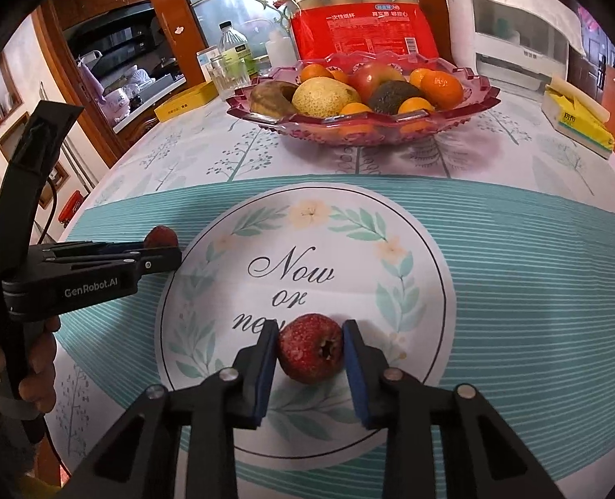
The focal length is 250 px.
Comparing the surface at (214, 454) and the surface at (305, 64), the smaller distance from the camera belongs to the surface at (214, 454).
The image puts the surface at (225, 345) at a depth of 13.6 centimeters.
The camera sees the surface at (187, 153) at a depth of 32.8 centimeters.
